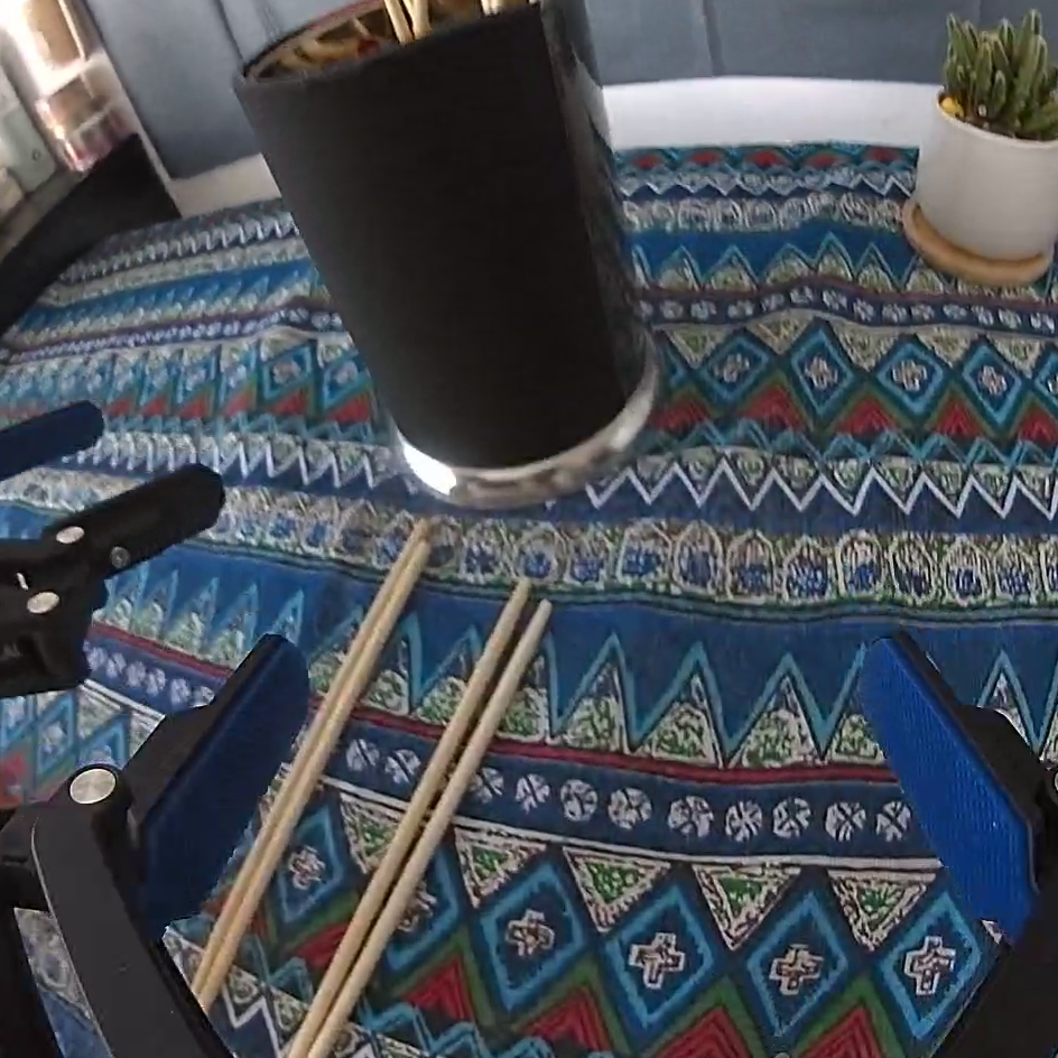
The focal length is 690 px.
The real width of the black cylindrical holder is roughly 3.7 in.
In the comparison between the white pot and the black cylindrical holder, the closer to the camera is the black cylindrical holder.
